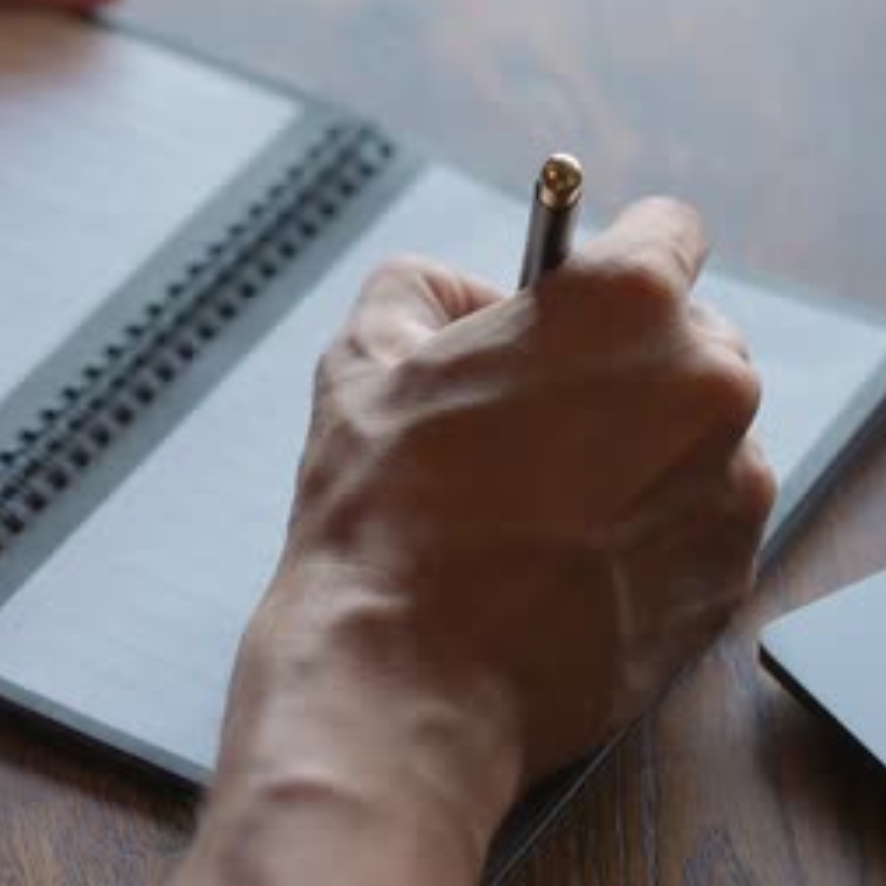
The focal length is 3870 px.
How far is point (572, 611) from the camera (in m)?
0.814
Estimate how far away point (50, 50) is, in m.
1.011
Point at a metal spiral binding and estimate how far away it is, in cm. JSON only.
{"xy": [124, 376], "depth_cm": 90.6}
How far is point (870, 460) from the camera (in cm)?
89.1
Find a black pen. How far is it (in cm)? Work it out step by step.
Position in the image: (551, 218)
Opposite edges: (530, 285), (565, 155)
Span in pixels = √((565 − 530)² + (285 − 155)²) = 135 px
True span ≈ 2.8 cm
Depth = focal length × true span ÷ span in pixels = 3870 × 2.8 ÷ 135 = 80.3 cm
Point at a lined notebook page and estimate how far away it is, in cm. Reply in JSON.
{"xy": [243, 457], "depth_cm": 88.9}
